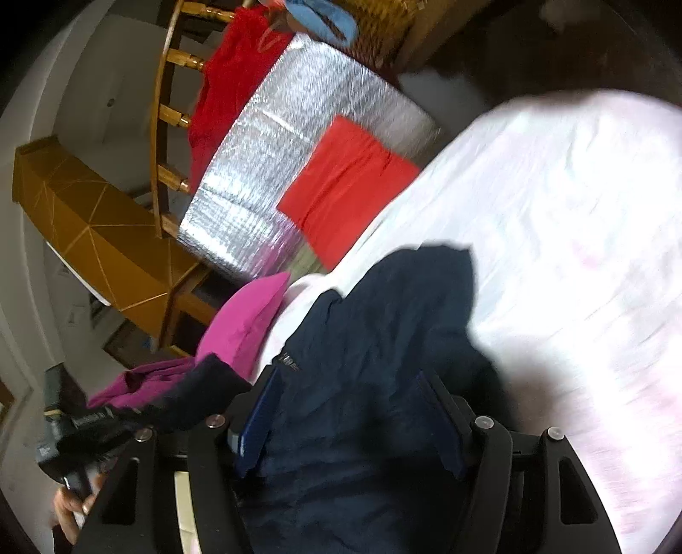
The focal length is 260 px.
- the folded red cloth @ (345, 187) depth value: 618 millimeters.
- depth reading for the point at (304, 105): 613 millimeters.
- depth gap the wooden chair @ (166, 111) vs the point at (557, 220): 479 millimeters.
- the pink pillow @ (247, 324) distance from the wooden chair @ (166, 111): 928 millimeters.
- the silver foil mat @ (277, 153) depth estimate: 710 millimeters.
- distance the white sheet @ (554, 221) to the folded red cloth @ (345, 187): 541 millimeters.
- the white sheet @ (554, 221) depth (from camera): 151 millimeters.
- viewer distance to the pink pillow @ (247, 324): 494 millimeters.
